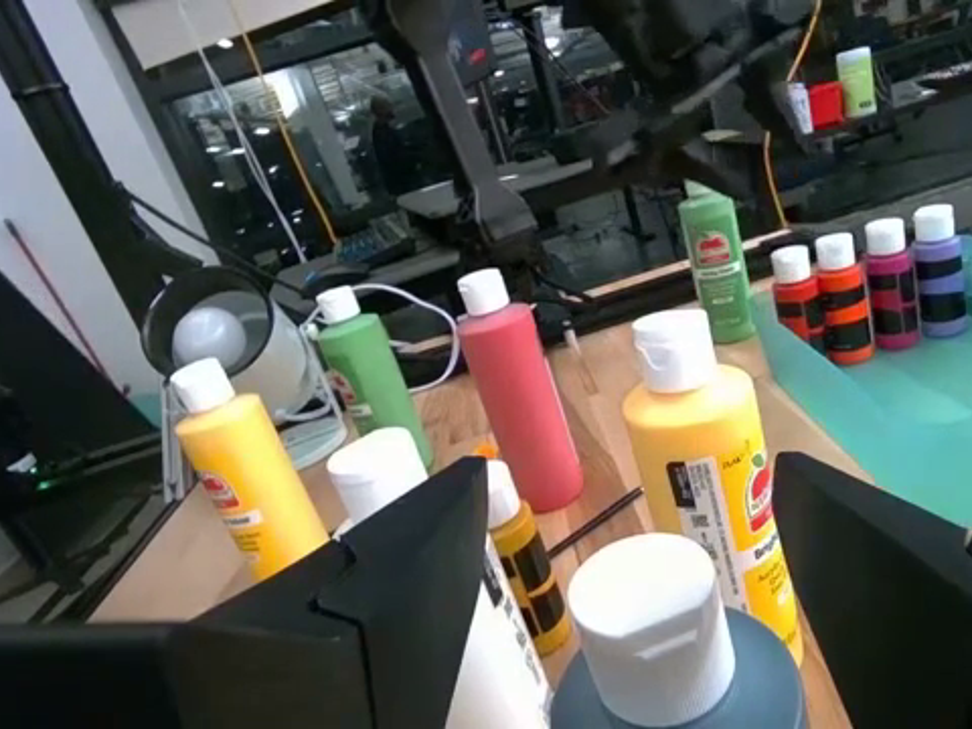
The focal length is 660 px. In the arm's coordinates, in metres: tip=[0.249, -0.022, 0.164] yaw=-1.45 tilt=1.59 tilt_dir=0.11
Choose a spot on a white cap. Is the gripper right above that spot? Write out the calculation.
White cap: pixel (644, 604)
Going straight down, the gripper lands at: (690, 631)
Error right in the image ≈ -0.007 m
Error up in the image ≈ 0.006 m
Image right, in the arm's axes = (cos(yaw), sin(yaw)) = (cos(-1.45), sin(-1.45)) = (0.121, -0.993)
Image up, in the arm's axes = (-sin(yaw), cos(yaw)) = (0.993, 0.121)
Move = error right × image right + error up × image up = -0.007 × (0.121, -0.993) + 0.006 × (0.993, 0.121) = (0.005, 0.008) m
New position = tip + move = (0.249, -0.022) + (0.005, 0.008) = (0.254, -0.014) m
Length of the move = √(0.005² + 0.008²) = 0.009 m
Lined up (within 0.02 m)? 0.009 < 0.02, so yes
